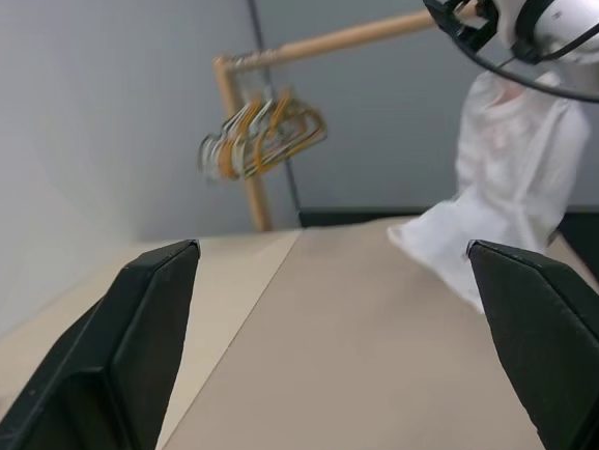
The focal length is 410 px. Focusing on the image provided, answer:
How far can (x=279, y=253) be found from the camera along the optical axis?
666 mm

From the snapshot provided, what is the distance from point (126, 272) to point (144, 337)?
14mm

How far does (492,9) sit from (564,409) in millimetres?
365

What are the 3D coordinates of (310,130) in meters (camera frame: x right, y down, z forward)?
(0.020, -0.184, 0.795)

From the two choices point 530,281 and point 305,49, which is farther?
point 305,49

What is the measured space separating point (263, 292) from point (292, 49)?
397mm

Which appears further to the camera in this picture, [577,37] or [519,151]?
[519,151]

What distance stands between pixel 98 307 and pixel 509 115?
0.478m

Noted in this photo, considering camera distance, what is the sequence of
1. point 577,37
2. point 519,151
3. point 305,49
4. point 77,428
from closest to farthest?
point 77,428 → point 577,37 → point 519,151 → point 305,49

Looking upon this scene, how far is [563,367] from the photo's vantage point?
0.069 metres

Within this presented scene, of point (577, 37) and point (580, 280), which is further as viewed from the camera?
point (577, 37)

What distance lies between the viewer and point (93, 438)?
6.1 centimetres

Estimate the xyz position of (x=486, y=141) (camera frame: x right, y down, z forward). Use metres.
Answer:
(0.218, -0.097, 0.478)

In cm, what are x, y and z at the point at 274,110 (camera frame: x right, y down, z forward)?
(-4.4, -19.4, 69.5)

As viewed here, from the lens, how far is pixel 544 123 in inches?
16.19

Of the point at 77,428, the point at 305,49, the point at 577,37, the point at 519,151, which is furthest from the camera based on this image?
the point at 305,49

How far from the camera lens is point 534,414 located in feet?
0.252

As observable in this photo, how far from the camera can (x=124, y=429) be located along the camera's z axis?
0.064 metres

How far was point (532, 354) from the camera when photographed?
7.8 centimetres

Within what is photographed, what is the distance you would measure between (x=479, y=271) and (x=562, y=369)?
3.6 centimetres

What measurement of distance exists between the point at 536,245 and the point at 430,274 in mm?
119

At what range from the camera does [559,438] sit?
0.227 feet

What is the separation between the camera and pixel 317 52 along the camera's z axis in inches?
26.39
